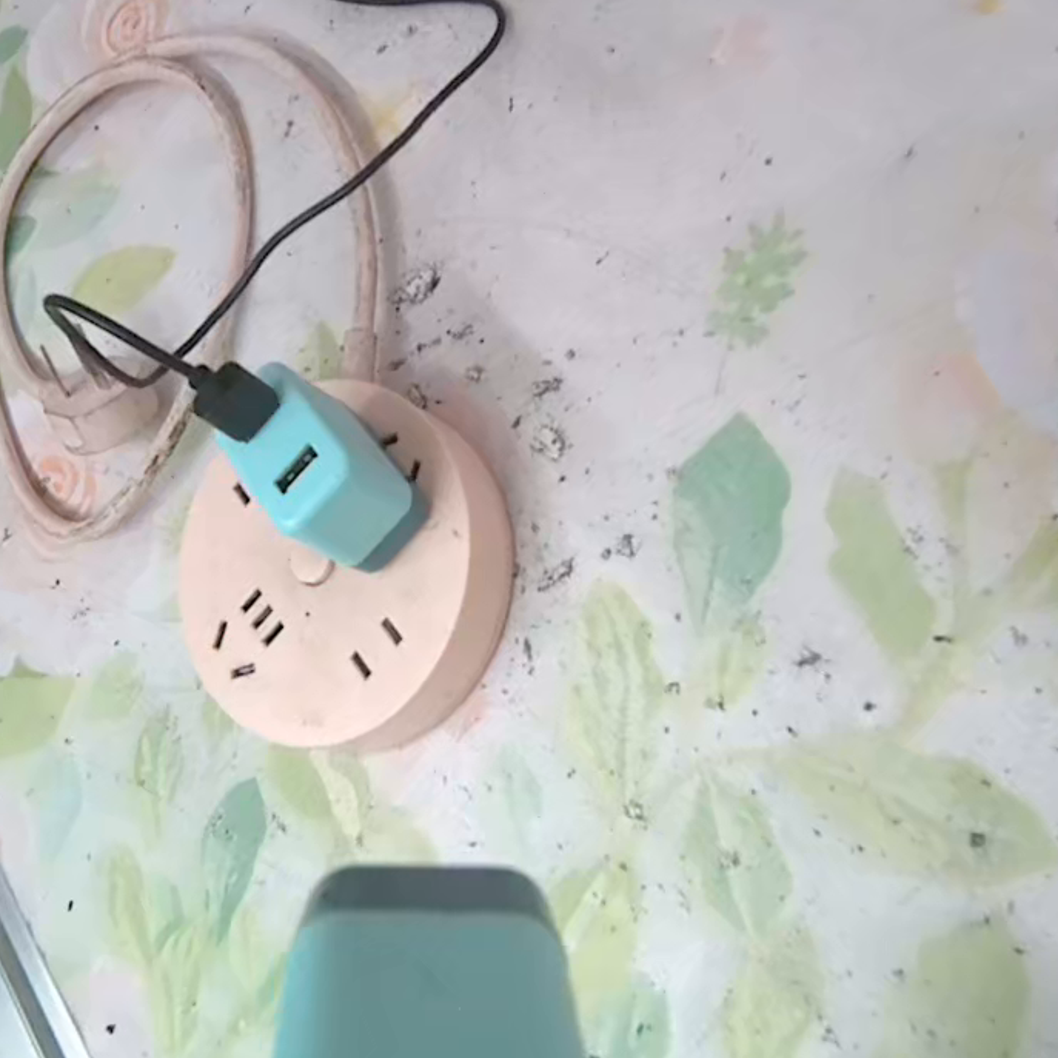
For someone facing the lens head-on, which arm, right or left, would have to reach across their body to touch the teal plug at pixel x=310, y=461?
left
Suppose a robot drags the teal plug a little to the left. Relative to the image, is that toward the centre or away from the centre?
away from the centre
